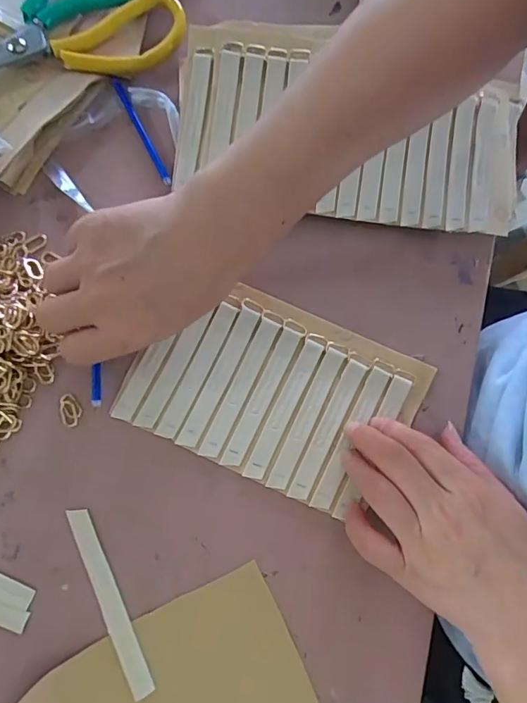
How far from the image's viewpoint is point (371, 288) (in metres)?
0.333

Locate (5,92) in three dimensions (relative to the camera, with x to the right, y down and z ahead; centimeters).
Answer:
(-18.4, -18.5, 34.9)

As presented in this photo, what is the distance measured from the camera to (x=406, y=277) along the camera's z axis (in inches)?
13.30

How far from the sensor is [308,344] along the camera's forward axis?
0.319 m

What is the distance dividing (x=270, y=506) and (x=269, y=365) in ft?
0.305

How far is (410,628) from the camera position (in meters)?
0.281

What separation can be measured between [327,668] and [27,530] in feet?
0.671

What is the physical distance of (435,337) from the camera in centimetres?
32.5

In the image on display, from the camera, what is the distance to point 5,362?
30.4 centimetres

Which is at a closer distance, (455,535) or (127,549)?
(455,535)

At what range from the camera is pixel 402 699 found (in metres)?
0.271

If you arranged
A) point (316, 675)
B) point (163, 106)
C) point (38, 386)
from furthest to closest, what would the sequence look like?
point (163, 106), point (38, 386), point (316, 675)

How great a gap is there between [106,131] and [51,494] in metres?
0.259

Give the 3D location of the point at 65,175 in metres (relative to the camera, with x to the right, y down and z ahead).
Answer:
(-0.141, -0.126, 0.346)

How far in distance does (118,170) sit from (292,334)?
0.179m

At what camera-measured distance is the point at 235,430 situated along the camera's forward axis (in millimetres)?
308

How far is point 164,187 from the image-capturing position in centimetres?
34.9

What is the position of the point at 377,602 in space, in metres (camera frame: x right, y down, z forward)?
(0.073, 0.159, 0.285)

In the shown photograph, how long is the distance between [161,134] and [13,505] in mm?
277

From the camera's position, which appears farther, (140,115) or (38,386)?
(140,115)

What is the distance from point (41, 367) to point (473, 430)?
29.3 centimetres

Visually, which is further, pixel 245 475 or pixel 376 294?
pixel 376 294

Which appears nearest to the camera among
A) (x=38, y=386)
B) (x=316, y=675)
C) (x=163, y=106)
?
(x=316, y=675)
